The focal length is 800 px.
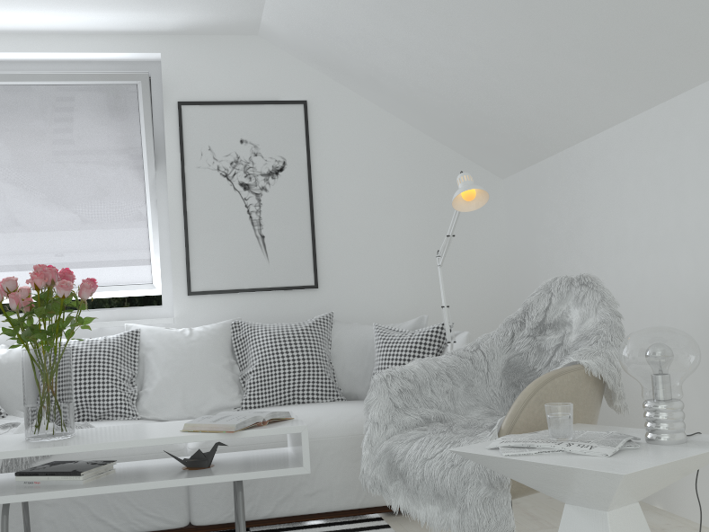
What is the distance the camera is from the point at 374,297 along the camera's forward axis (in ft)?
14.9

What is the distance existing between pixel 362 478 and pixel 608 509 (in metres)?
0.97

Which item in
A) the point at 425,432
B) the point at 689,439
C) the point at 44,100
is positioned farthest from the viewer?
the point at 44,100

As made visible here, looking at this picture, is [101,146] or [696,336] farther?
[101,146]

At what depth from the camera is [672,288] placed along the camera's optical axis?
313 cm

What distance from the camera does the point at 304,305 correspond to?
4458 millimetres

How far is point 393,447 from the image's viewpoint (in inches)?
99.8

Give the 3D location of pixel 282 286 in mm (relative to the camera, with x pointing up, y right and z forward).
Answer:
(-113, -401, 4433)

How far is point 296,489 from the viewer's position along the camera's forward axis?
331cm

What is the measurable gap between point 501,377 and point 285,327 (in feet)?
4.64

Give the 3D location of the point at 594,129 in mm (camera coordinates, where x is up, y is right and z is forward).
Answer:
(614, 1082, 3620)

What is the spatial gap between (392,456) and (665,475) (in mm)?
948

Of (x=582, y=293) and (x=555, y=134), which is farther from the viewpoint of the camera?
(x=555, y=134)

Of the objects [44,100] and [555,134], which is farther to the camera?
[44,100]

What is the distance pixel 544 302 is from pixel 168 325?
7.25 feet

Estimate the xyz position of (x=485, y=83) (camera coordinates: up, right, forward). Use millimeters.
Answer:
(847, 607, 3712)

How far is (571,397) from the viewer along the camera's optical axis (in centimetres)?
234

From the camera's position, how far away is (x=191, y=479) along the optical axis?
2562mm

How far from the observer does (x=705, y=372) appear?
116 inches

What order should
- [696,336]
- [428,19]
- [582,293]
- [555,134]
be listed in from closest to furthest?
[582,293], [696,336], [428,19], [555,134]

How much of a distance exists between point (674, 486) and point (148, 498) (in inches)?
82.8

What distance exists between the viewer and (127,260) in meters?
4.71

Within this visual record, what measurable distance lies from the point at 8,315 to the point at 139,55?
2151 millimetres
